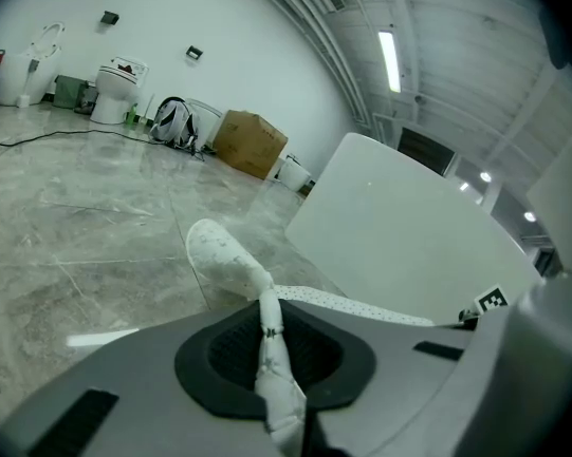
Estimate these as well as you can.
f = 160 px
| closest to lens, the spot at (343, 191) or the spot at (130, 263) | spot at (130, 263) |
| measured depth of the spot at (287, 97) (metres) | 2.280 |
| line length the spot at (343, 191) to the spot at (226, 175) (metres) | 0.960 |
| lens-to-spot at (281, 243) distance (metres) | 0.687 |
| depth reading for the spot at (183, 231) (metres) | 0.382 |
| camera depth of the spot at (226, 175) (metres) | 1.209 |
